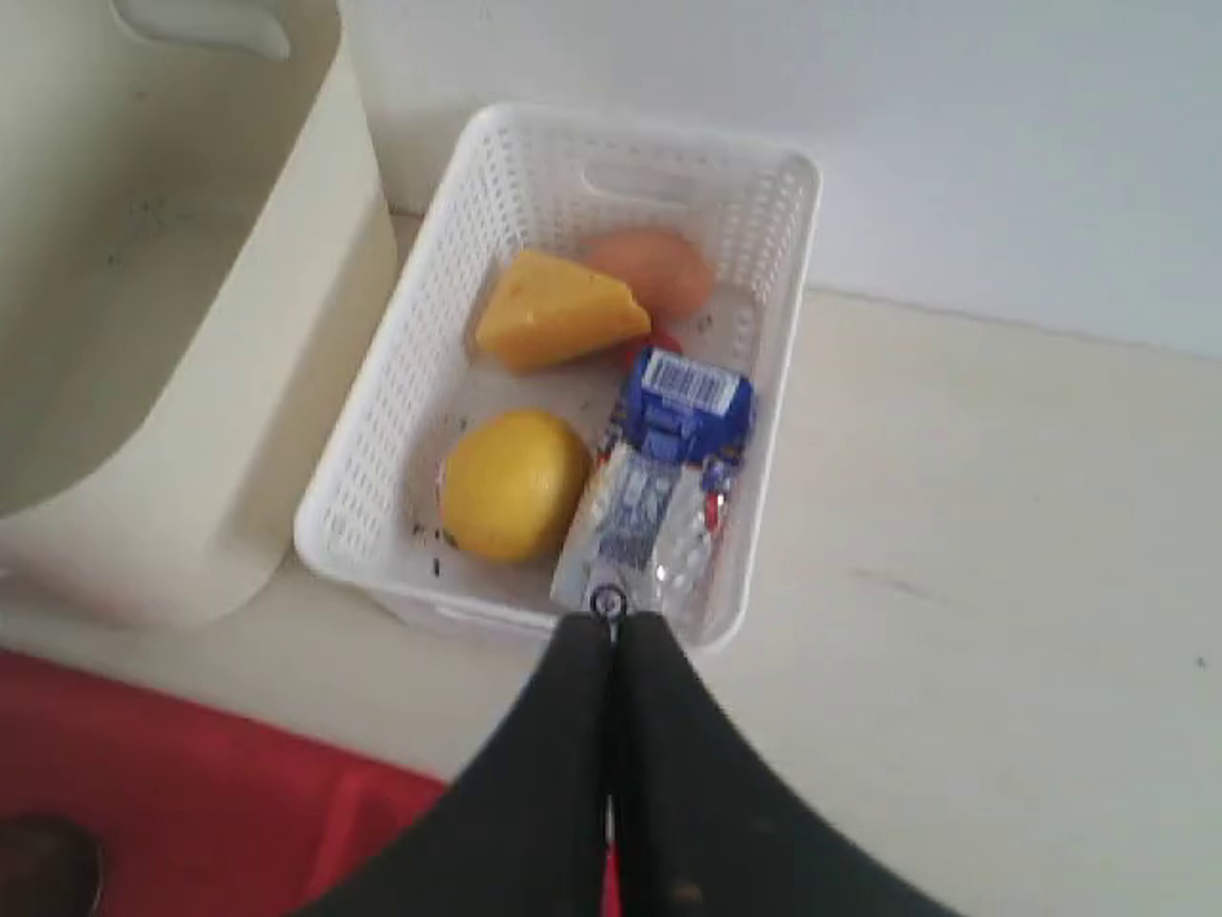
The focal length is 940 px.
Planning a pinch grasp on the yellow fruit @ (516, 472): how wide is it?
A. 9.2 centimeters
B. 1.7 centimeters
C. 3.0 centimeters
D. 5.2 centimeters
D

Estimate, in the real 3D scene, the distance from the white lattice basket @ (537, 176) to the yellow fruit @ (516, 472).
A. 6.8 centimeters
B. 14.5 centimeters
B

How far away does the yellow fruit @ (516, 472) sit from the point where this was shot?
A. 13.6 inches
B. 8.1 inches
A

